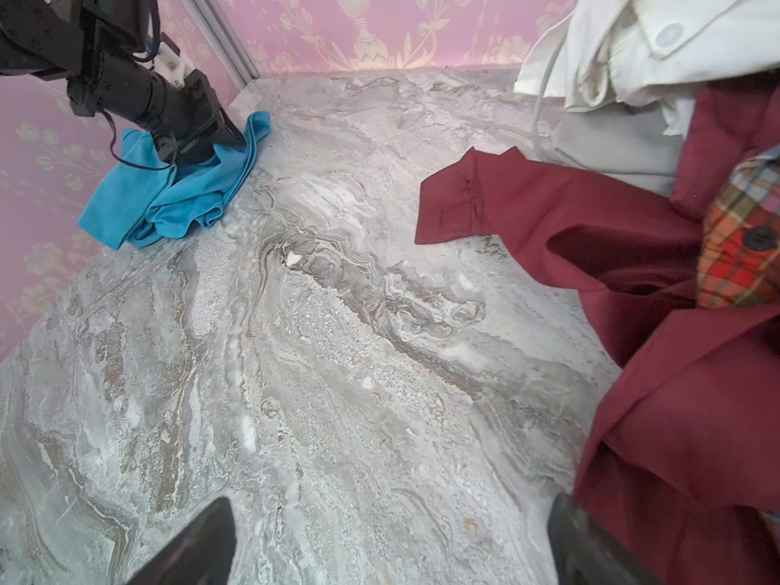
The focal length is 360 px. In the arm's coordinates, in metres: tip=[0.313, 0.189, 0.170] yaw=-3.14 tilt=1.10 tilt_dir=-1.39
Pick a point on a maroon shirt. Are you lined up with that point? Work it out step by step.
Maroon shirt: pixel (703, 413)
Where the gripper would land if lowered vertically: (469, 547)
Error right in the picture ≈ 0.117 m
Error up in the picture ≈ 0.041 m
Picture right, in the arm's axes = (cos(yaw), sin(yaw)) = (cos(-3.14), sin(-3.14)) = (-1.000, -0.002)
Picture up, in the arm's axes = (-sin(yaw), cos(yaw)) = (0.002, -1.000)
Move = error right × picture right + error up × picture up = 0.117 × (-1.000, -0.002) + 0.041 × (0.002, -1.000) = (-0.117, -0.041) m
Target = tip + move = (0.313, 0.189) + (-0.117, -0.041) = (0.196, 0.148) m
Distance to move = √((-0.117)² + (-0.041)²) = 0.124 m
Lined up (within 0.02 m)? 0.124 ≥ 0.02, so no
